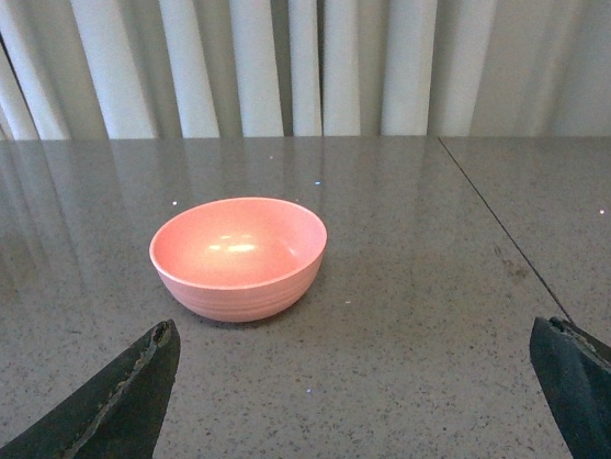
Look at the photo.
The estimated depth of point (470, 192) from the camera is 53 centimeters.
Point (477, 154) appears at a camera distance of 64 centimeters.
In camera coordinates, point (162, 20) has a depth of 63 centimeters.
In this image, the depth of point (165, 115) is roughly 73 centimeters.
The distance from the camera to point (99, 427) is 7 centimeters.
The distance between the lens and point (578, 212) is 48 centimeters.
